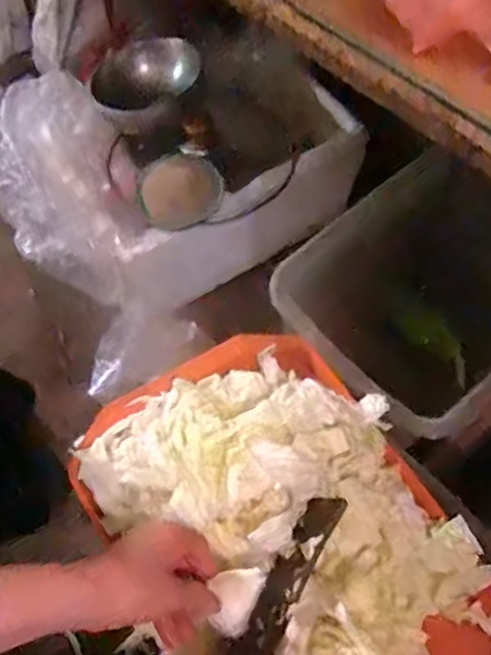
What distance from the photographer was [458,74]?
1.391 feet

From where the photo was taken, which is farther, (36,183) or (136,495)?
(36,183)

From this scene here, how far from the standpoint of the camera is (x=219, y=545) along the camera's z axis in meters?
0.540

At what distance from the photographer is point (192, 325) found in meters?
0.919

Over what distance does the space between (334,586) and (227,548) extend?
10.0 cm

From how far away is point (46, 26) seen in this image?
34.87 inches

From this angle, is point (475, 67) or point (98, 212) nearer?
point (475, 67)

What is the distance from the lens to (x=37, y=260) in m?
0.738

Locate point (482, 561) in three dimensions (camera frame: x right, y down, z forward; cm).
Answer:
(21.9, 21.8, 59.0)

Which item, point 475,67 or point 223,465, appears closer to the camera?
point 475,67

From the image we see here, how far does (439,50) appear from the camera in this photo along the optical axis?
1.392 feet

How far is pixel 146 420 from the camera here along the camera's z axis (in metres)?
0.619

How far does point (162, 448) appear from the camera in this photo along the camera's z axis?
1.908ft

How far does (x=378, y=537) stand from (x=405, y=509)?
0.045 m

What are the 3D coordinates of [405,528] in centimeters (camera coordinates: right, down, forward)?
(14.9, 18.7, 58.9)

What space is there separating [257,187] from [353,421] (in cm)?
36.2

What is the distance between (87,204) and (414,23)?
0.458 meters

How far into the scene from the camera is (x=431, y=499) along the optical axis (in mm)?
627

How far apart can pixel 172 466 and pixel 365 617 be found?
20.9 centimetres

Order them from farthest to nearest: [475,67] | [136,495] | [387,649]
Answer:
[136,495] > [387,649] > [475,67]

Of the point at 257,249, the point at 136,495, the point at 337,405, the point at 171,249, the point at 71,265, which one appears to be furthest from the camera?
the point at 257,249

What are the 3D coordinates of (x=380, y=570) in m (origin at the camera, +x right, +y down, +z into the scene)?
(0.119, 0.214, 0.554)

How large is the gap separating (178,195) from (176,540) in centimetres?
46.7
